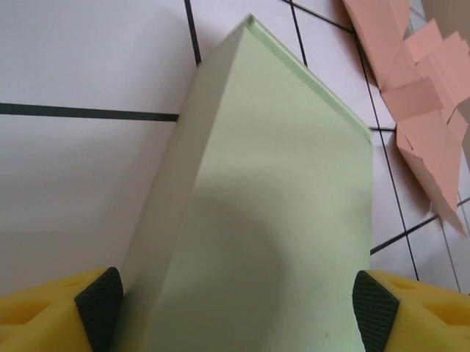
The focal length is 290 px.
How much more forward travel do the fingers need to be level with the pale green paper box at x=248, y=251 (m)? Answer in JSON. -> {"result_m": 0.005}
